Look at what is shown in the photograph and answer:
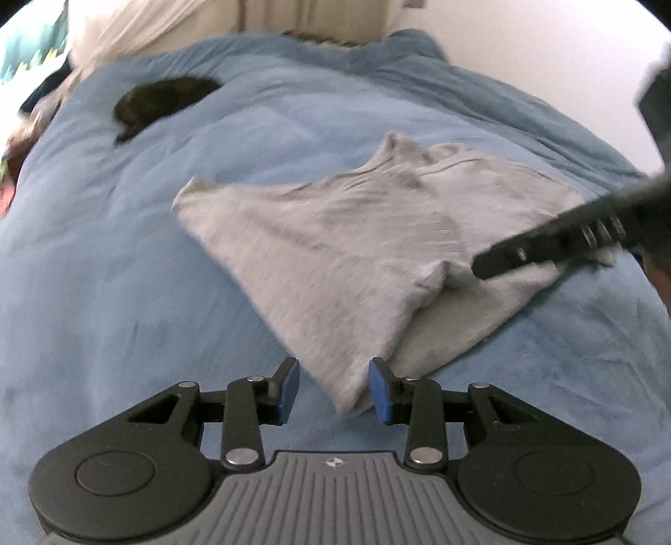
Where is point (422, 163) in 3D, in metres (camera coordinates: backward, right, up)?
(-0.326, 0.096, 0.149)

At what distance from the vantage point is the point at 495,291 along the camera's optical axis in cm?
22.3

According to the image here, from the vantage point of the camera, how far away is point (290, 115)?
0.466 m

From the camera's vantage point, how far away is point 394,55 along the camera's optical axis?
3.344 ft

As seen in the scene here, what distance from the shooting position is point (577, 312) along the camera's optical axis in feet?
0.715

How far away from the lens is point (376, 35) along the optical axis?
1288 millimetres

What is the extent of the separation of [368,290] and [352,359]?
4.6 cm

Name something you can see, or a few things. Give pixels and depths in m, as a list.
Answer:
- grey knit garment (335, 234): 0.238 m
- blue blanket (125, 260): 0.243 m

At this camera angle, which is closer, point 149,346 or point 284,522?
point 284,522

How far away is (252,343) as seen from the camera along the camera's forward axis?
197 mm

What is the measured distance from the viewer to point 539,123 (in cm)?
68.3

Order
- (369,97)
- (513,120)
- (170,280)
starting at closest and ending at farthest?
(170,280), (369,97), (513,120)

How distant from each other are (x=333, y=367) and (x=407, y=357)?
0.048 m

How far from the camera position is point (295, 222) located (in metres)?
0.240

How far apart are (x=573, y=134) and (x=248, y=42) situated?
118.7 cm

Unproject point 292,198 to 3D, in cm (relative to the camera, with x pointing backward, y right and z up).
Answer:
(-27.7, -4.2, 8.8)

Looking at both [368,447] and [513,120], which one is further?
[513,120]

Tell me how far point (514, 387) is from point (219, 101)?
75.8 cm
